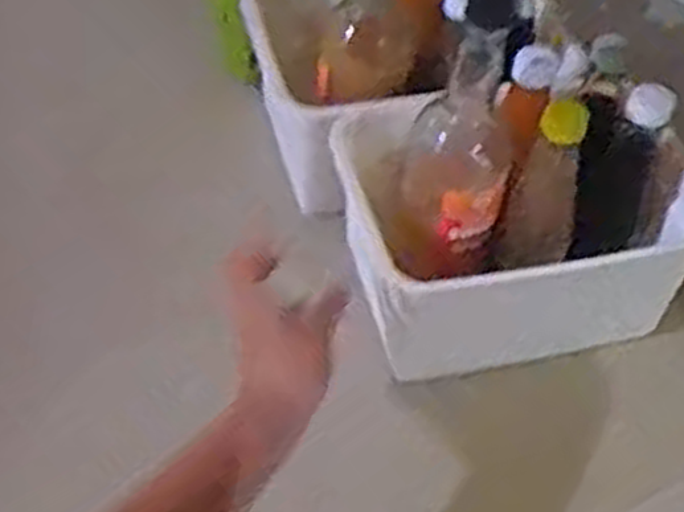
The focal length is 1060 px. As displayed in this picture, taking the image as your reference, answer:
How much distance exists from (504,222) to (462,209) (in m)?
0.039

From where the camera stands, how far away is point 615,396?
823mm

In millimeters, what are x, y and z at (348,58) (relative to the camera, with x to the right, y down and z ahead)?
(5, -155, 832)

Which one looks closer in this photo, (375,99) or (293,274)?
(293,274)

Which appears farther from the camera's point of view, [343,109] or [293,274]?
[343,109]

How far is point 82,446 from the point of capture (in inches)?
30.97

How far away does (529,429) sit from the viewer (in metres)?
0.796

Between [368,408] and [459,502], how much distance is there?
0.301ft

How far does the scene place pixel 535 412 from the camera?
2.641 ft

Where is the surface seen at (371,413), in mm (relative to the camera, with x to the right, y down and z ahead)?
(21, 113, 764)

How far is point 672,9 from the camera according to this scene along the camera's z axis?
1137 mm

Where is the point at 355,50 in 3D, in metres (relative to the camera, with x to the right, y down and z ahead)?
(0.010, -0.161, 0.827)

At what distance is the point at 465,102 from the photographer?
2.486ft

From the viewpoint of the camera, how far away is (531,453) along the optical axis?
784mm

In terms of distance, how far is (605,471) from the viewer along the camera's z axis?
0.781 m

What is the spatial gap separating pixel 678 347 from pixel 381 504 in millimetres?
290

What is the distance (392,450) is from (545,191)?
220 millimetres

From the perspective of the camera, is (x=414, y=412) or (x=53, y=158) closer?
(x=414, y=412)

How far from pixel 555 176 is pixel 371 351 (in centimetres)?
18.9

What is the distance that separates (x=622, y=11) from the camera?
1191 millimetres

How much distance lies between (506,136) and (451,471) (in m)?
0.244
